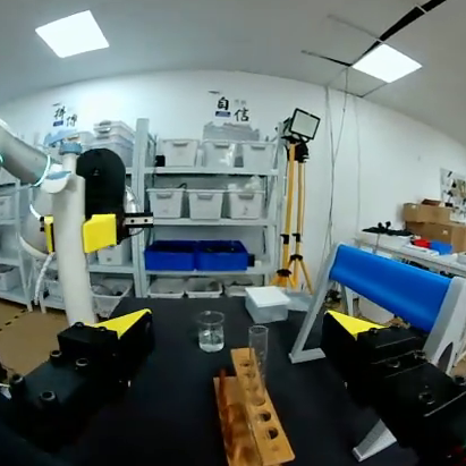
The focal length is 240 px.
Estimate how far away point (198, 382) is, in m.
0.394
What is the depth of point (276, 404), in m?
0.336
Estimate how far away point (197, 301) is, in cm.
80.1
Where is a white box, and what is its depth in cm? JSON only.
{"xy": [205, 202], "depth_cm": 181.6}
